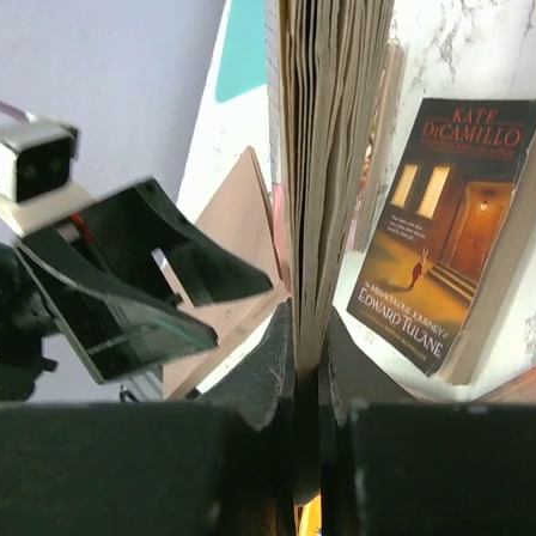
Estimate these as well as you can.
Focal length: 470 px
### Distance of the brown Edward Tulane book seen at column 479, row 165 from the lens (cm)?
32.9

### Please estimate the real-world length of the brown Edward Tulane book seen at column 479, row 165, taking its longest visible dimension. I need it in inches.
7.7

